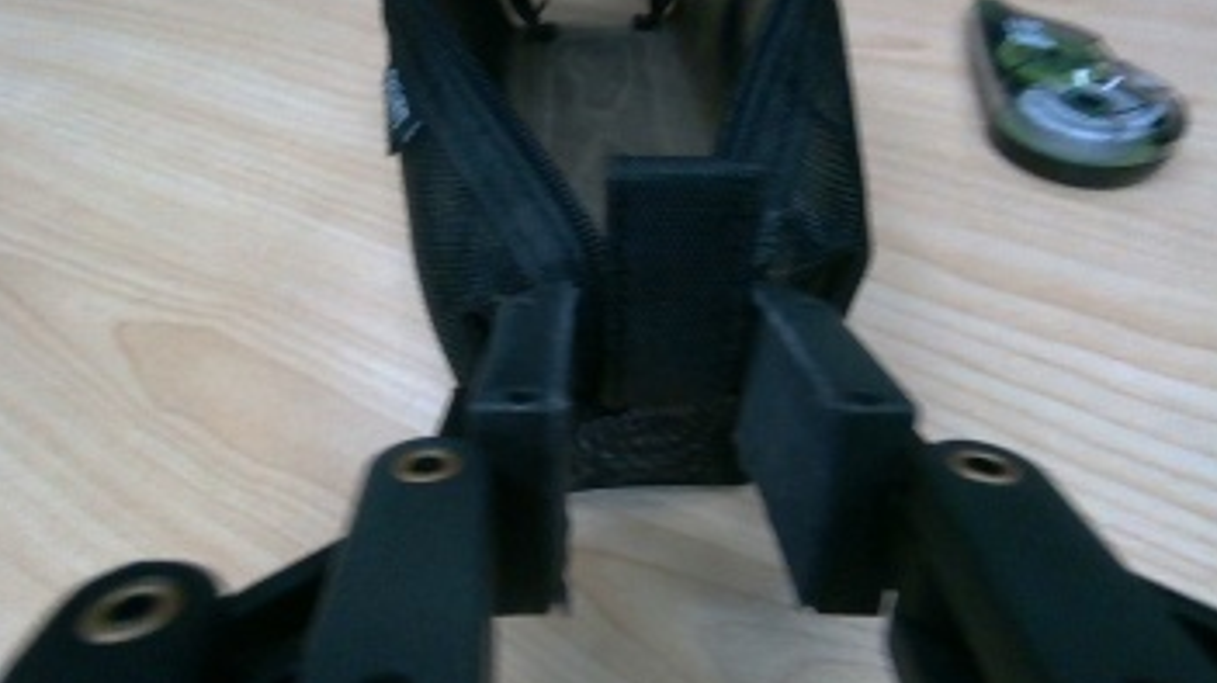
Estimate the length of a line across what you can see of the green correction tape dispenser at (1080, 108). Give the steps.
Actual size ≈ 5.9 cm
Edge pixels: (975, 69), (1173, 143)
Size in pixels = √((1173 - 975)² + (143 - 69)²) = 211 px
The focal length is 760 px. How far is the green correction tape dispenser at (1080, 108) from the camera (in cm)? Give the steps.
Distance = focal length × actual size / size in pixels = 760 × 5.9 / 211 = 21.3 cm
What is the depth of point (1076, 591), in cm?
5.5
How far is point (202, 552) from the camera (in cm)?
14.8
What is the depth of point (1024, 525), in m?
0.063
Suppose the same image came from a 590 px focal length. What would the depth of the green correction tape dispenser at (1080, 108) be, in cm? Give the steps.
Distance = focal length × actual size / size in pixels = 590 × 5.9 / 211 = 16.5 cm
